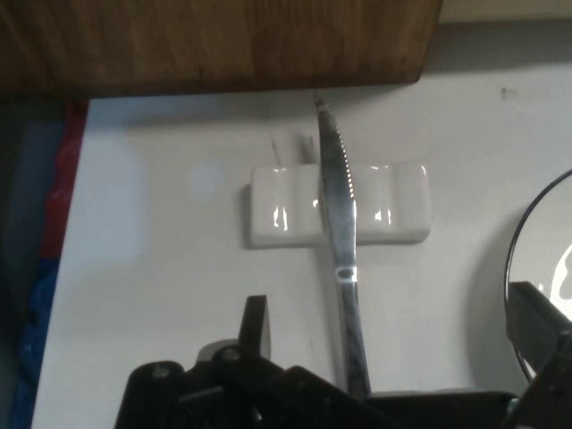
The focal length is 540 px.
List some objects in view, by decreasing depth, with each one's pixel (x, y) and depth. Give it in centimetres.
1. white ceramic cutlery rest: [392, 201], 30.7 cm
2. silver table knife: [340, 206], 30.4 cm
3. white plate: [540, 255], 28.6 cm

